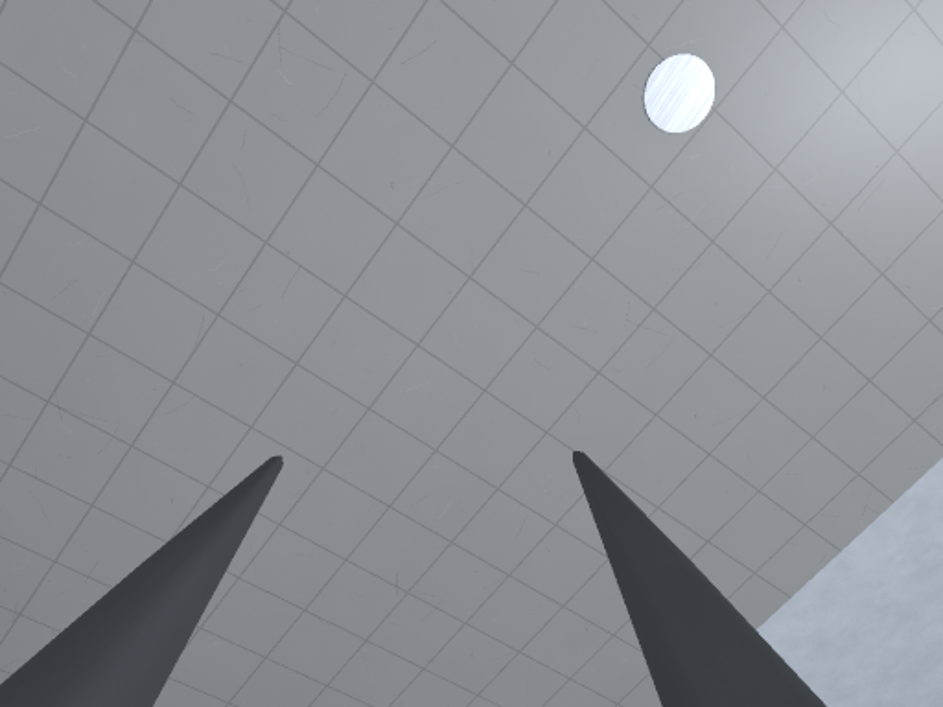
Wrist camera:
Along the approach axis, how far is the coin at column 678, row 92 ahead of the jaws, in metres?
About 0.061 metres, forward only.
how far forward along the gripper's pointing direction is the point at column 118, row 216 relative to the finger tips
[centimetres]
The point at column 118, row 216 is 5.1 centimetres ahead.
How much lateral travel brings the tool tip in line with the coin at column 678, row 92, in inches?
About 3.4 inches to the right, I think.
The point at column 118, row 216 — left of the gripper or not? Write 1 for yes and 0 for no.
1
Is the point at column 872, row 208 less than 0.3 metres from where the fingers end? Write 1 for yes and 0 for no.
1
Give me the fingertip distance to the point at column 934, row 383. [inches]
9.1 inches away.
